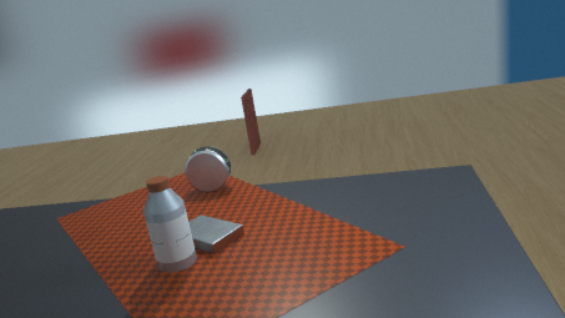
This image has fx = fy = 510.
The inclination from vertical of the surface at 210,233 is 90 degrees.
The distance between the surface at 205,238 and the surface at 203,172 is 0.23 meters.
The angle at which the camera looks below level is 19 degrees.
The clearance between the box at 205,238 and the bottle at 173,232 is 0.01 meters.
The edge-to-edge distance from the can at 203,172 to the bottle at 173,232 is 0.23 meters.
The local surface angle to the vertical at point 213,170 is 0 degrees.
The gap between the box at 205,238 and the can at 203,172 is 0.14 meters.
